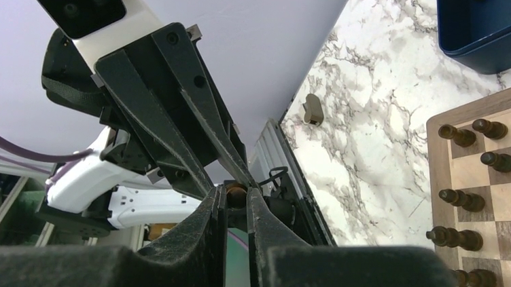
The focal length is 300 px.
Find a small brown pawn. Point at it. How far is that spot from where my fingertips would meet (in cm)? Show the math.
Where the fingertips would meet: pixel (237, 192), depth ≈ 14.9 cm
Small brown pawn: pixel (463, 136), depth ≈ 27.0 cm
Ahead = object depth - fingertip depth = 27.0 - 14.9 = 12.1 cm
Right of the fingertips ≈ 20.5 cm
Down from the fingertips ≈ -3.6 cm
Total distance = sqrt(ahead^2 + right^2 + down^2) = sqrt(12.1^2 + 20.5^2 + (-3.6)^2) = 24.1 cm
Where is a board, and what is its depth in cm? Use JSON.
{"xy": [503, 222], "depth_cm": 23.9}
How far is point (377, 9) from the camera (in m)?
0.478
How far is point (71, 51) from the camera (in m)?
0.240
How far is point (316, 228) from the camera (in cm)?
50.6
